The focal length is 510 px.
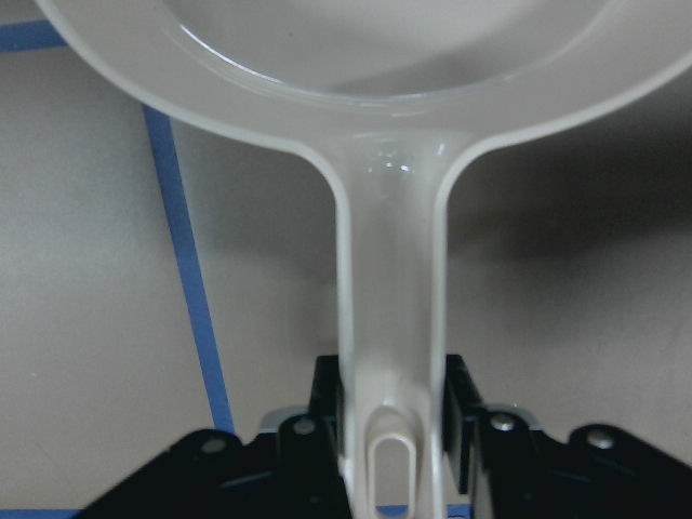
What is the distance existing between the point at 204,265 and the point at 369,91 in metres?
0.10

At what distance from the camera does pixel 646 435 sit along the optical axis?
0.769 ft

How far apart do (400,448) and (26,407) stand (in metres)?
0.20

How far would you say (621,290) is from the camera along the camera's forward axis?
21.1 centimetres

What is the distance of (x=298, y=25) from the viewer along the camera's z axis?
0.591ft

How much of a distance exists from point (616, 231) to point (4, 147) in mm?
251

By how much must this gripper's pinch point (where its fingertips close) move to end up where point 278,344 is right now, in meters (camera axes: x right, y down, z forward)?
(-0.046, 0.000, 0.070)

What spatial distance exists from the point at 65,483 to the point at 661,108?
1.074ft

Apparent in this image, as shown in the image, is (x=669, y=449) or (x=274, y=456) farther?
(x=669, y=449)

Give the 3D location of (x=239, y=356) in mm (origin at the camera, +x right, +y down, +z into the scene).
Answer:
(-53, 45, 233)

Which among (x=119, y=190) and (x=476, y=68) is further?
(x=119, y=190)

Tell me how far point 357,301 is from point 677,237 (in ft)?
0.46

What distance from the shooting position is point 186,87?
16.0 centimetres

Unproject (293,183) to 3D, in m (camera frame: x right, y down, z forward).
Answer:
(-0.025, -0.030, 0.204)

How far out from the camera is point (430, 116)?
0.598 ft

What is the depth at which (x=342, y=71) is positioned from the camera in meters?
0.19

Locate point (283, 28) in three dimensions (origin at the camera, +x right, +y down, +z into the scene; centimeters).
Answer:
(-2.5, -8.2, 18.1)

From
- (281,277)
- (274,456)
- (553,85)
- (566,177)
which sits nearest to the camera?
(274,456)

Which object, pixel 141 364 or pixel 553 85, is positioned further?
pixel 141 364

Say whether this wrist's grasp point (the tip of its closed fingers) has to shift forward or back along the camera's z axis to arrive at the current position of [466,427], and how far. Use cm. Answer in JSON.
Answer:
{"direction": "back", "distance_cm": 3.9}

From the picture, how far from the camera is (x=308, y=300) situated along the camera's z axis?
0.22m

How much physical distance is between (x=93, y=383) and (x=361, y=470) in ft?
0.51

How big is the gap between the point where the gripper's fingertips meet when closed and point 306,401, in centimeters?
9.2

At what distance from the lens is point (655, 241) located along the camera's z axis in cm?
20.4

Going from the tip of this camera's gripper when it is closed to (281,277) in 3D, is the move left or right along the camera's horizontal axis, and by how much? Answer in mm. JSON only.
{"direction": "left", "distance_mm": 43}

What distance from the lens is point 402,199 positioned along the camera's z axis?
15.5 cm

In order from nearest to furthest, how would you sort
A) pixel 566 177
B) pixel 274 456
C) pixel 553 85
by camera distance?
pixel 274 456, pixel 553 85, pixel 566 177
